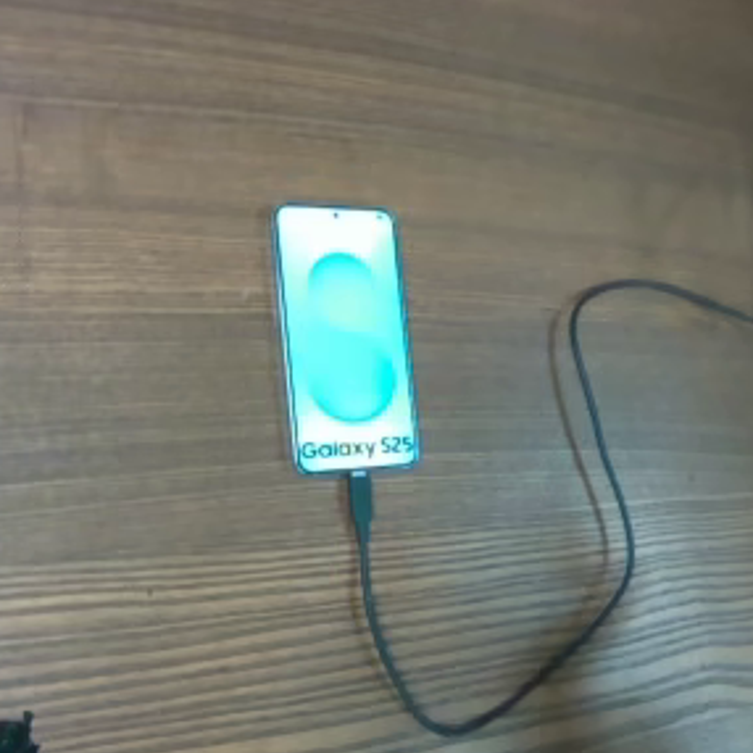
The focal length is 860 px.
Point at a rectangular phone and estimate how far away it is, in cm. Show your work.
Position in the image: (335, 243)
Endpoints: (333, 207), (357, 469)
Span in the image = sqrt((357 - 333)**2 + (469 - 207)**2) = 263 px
Real span ~ 14.4 cm
Depth = focal length * real span / span in the image = 860 * 14.4 / 263 = 47.1 cm
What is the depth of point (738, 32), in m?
0.64
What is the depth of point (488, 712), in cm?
49.4
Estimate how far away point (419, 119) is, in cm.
50.7
